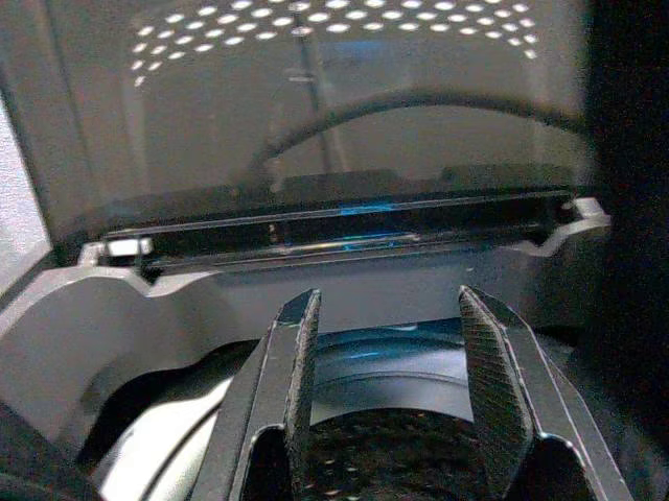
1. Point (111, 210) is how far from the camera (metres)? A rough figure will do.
Roughly 0.28 m
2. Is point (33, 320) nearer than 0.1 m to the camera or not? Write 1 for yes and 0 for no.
0
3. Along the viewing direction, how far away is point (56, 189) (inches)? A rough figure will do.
Roughly 11 in
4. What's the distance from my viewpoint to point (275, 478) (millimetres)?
Roughly 69 mm
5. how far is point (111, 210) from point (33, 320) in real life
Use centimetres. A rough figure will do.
Roughly 10 cm
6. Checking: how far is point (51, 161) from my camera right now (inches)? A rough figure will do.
Roughly 10 in
